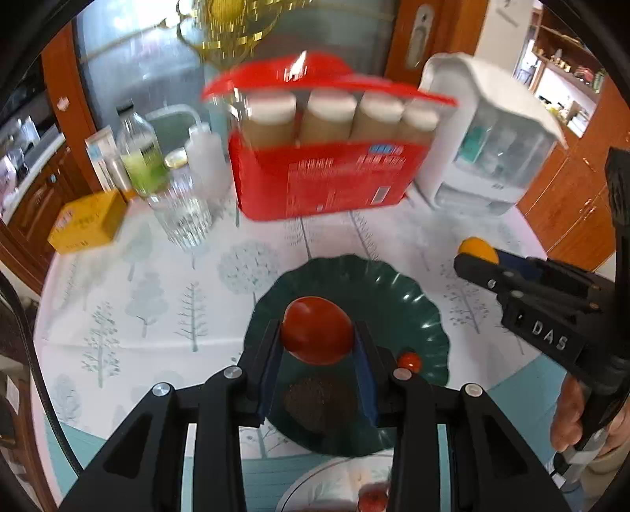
- the orange at (478, 247) distance to camera: 14.7 cm
- the small red fruit at (409, 362) distance from the white appliance at (488, 149): 38.9 cm
- range the red tomato at (317, 331) to the orange at (478, 247): 13.2 cm
- the white appliance at (488, 149) camera distance: 31.6 cm
- measured depth of the small red fruit at (409, 362): 24.5 cm
- further back: the point at (221, 77) or the dark green scalloped plate at (417, 299): the dark green scalloped plate at (417, 299)
- the red tomato at (317, 331) observed depth: 10.8 cm
- the point at (499, 338) distance from the point at (377, 275): 23.8 cm
